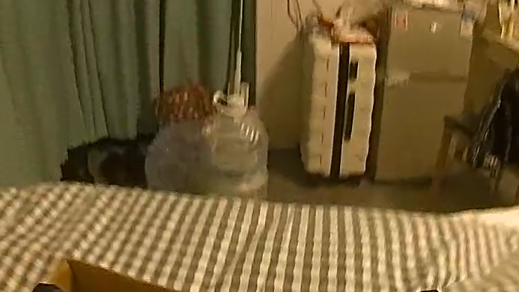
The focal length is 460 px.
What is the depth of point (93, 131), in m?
2.252
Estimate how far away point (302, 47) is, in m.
2.086
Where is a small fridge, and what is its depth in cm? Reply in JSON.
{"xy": [425, 45], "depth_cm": 169.2}
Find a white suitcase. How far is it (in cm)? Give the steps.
Pixel: (337, 72)
Opposite edges: (303, 103), (372, 105)
Size in pixels = sqrt((372 - 303)^2 + (105 - 103)^2) = 69 px
Actual size ≈ 28.0 cm
Depth = focal length * actual size / size in pixels = 460 * 28.0 / 69 = 186.7 cm
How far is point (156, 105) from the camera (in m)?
2.251
